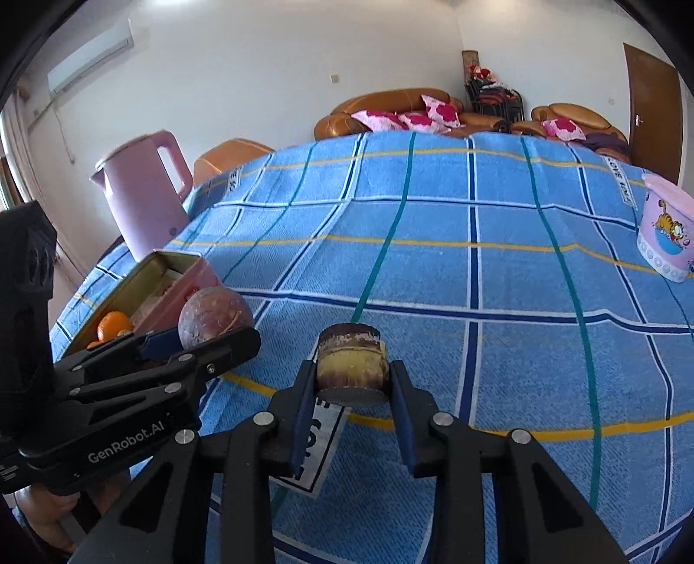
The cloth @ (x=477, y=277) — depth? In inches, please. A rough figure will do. 7 inches
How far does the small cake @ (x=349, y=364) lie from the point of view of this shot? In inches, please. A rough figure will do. 4 inches
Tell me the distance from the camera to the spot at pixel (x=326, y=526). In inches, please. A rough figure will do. 4 inches
